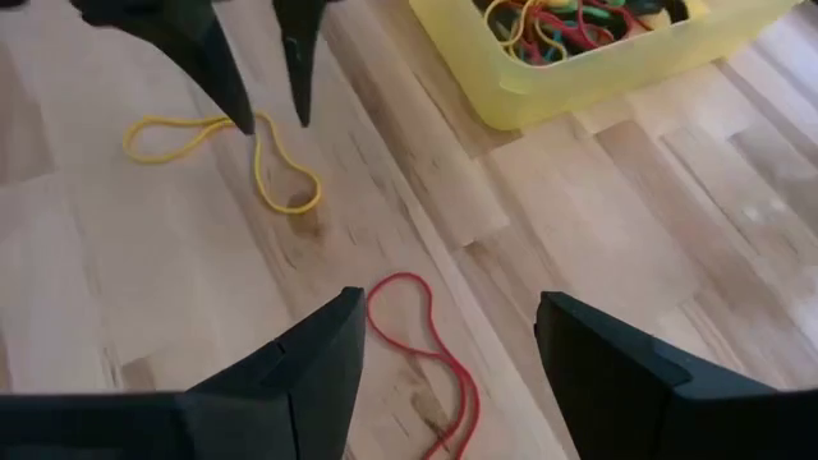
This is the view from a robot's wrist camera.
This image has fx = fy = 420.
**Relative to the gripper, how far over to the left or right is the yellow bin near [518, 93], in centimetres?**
For the yellow bin near [518, 93]: 4.6 cm right.

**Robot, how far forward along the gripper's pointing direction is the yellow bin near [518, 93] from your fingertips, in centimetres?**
14.7 cm more.

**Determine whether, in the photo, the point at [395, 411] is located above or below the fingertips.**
The point at [395, 411] appears below the fingertips in the photo.

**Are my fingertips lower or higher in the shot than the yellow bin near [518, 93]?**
The fingertips are lower in the shot.

